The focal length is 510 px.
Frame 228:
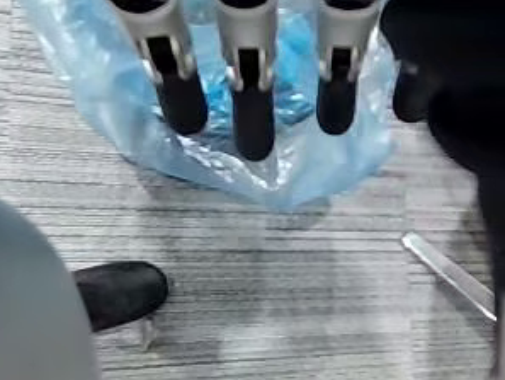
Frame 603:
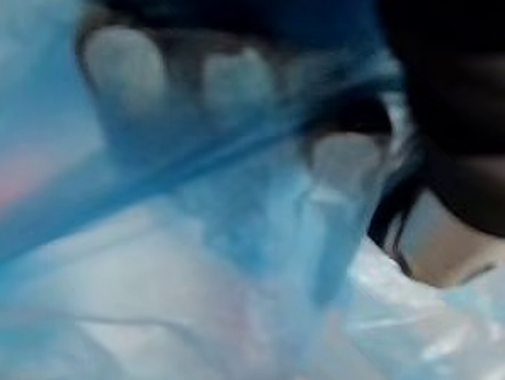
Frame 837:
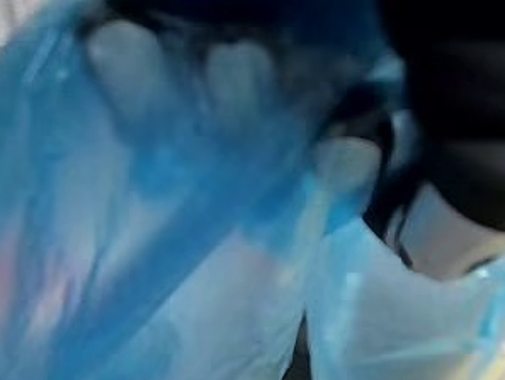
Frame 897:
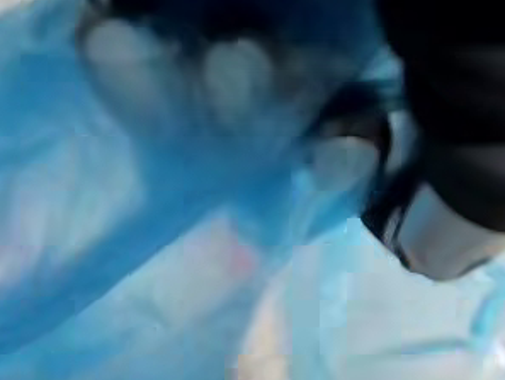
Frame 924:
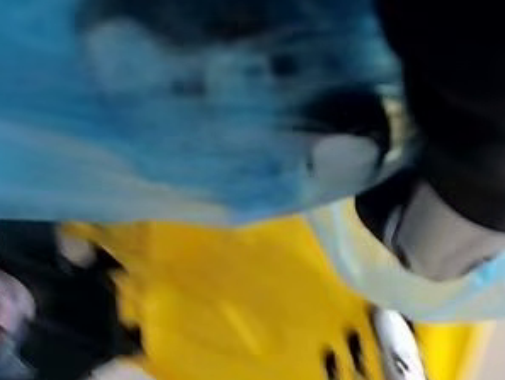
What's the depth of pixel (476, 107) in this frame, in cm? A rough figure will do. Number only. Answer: 6
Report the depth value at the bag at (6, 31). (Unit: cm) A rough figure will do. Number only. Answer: 13
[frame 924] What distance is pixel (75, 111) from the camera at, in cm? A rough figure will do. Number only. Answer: 12
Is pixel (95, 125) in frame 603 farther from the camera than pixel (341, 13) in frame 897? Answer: yes
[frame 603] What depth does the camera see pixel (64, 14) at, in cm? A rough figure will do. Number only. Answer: 14
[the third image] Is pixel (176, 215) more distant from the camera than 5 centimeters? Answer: yes
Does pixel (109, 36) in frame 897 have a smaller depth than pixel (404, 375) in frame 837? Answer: yes
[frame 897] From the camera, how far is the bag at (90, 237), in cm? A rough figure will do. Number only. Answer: 12
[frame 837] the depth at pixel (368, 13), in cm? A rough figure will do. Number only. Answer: 8
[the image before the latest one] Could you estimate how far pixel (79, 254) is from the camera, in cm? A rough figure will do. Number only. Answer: 12
